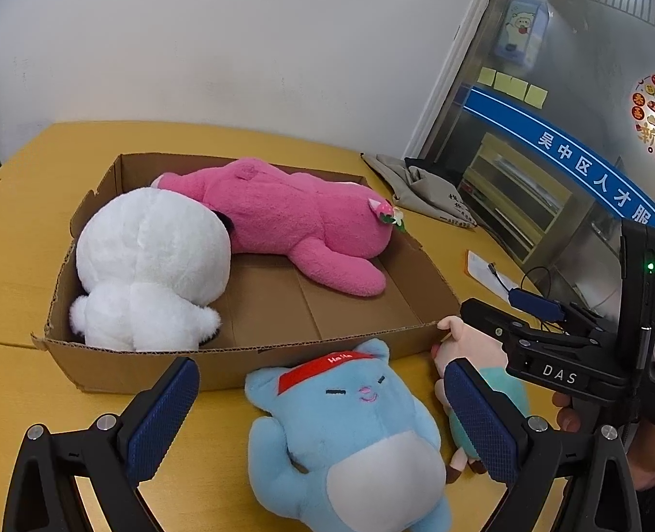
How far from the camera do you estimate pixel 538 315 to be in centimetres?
21.6

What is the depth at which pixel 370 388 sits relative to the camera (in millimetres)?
202

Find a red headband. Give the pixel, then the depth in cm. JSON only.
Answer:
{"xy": [322, 367], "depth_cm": 22.1}

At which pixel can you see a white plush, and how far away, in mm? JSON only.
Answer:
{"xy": [152, 268], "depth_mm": 204}

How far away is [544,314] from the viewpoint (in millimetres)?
210

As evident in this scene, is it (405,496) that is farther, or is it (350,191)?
(350,191)

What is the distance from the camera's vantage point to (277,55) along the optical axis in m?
0.696

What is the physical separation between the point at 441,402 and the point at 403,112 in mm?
983

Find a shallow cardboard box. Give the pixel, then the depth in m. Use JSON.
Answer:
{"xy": [249, 365], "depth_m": 0.225}

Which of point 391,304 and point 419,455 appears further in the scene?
point 391,304

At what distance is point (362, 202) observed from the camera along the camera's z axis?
40.2 cm

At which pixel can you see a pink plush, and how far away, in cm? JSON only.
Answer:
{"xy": [297, 225], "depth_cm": 37.2}

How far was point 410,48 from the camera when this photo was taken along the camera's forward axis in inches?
30.78

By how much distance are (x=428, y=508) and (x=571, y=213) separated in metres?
0.860

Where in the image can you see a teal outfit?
[507, 387]

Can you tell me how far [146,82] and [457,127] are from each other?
3.602 ft

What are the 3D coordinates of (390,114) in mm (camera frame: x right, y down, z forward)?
(226, -545, 951)

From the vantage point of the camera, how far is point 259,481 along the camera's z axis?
0.170 metres

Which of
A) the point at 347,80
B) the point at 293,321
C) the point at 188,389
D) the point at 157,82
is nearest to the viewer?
the point at 188,389

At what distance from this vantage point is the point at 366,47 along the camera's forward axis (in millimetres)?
748

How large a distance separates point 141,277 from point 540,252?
0.960 metres

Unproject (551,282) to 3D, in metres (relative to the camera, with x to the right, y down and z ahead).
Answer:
(0.667, 0.047, 0.696)
